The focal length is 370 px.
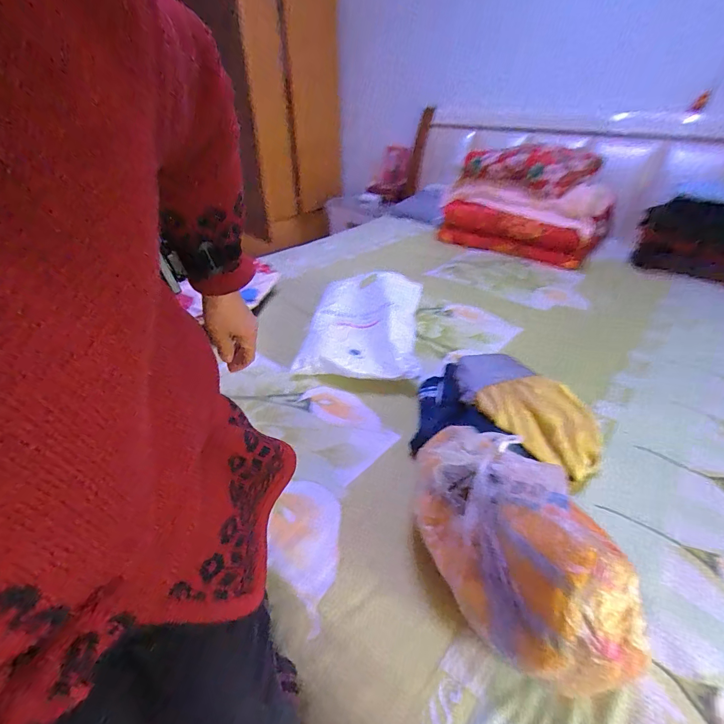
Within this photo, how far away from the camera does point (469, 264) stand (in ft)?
4.688

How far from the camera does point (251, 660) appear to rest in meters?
0.417

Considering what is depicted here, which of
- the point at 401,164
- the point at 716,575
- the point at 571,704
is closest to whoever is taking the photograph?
the point at 571,704

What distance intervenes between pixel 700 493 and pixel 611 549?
389 millimetres

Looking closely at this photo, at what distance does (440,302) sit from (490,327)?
22.3 centimetres

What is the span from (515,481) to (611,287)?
53.69 inches

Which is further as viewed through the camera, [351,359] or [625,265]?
[625,265]

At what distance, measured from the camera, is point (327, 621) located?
1.603 ft

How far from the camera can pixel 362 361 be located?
2.755ft

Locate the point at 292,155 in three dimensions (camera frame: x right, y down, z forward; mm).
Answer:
(-362, -1067, 1936)

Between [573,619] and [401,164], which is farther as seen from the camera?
[401,164]

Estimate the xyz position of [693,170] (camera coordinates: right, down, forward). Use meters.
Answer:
(1.128, -0.651, 1.272)

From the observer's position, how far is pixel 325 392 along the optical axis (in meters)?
0.828

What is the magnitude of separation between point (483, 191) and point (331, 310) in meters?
0.882

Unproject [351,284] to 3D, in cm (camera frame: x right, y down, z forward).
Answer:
(-3.0, -22.3, 108.0)

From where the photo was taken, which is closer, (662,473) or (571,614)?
(571,614)

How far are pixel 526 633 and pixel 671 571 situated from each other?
11.46 inches

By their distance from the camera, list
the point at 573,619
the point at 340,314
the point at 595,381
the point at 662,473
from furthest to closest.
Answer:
the point at 595,381 > the point at 340,314 > the point at 662,473 > the point at 573,619

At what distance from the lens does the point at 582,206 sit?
1429 millimetres

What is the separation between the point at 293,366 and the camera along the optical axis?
2.845ft

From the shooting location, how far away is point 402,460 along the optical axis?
2.194 feet

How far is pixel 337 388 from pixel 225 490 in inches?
18.17

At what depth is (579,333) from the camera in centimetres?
113.4
